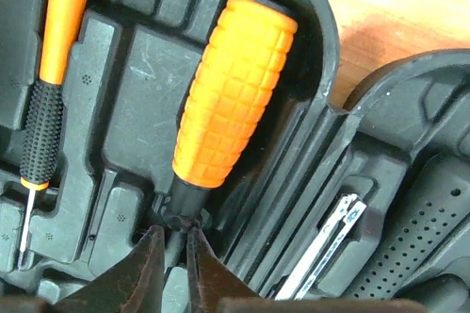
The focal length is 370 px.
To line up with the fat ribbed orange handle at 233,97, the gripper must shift right.
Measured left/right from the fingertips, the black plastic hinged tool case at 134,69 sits 1.4 centimeters left.
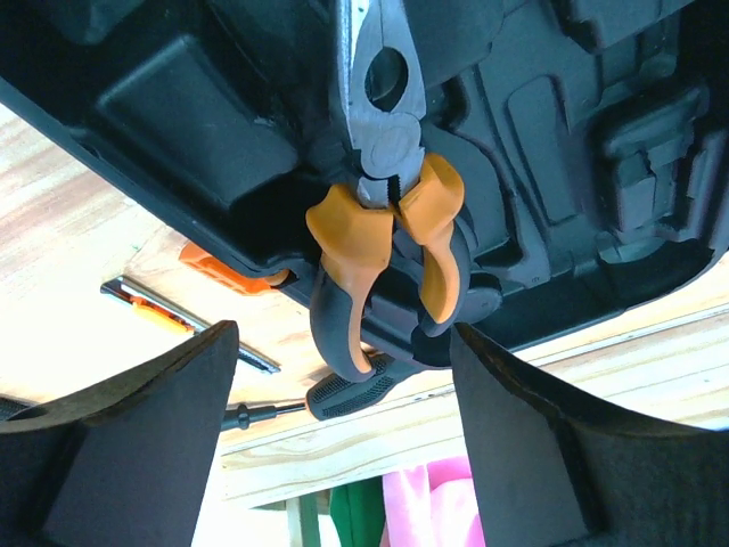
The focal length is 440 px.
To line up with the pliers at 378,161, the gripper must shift right.
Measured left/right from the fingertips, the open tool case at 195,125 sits 2.8 centimeters left.
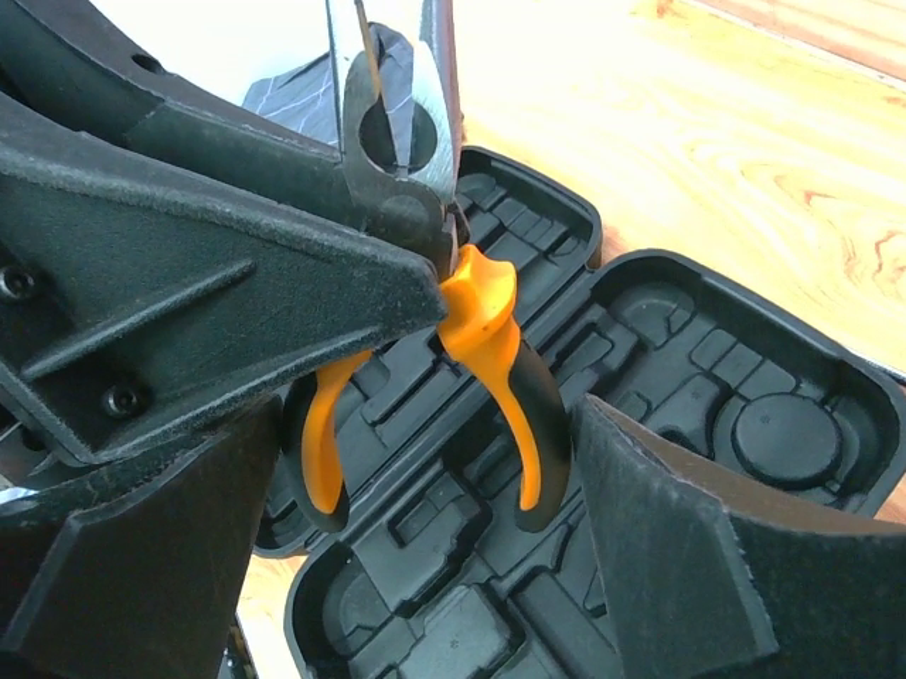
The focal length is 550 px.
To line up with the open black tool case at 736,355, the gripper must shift right.
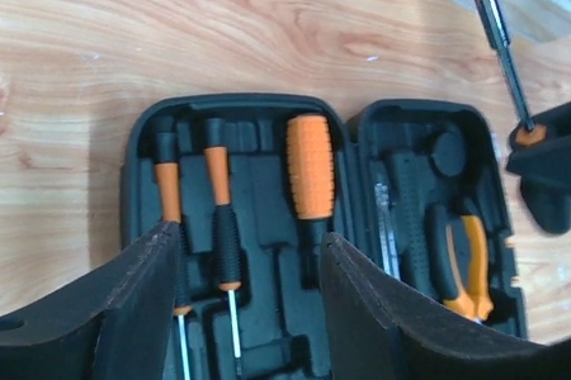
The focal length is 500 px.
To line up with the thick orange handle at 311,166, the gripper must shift right.
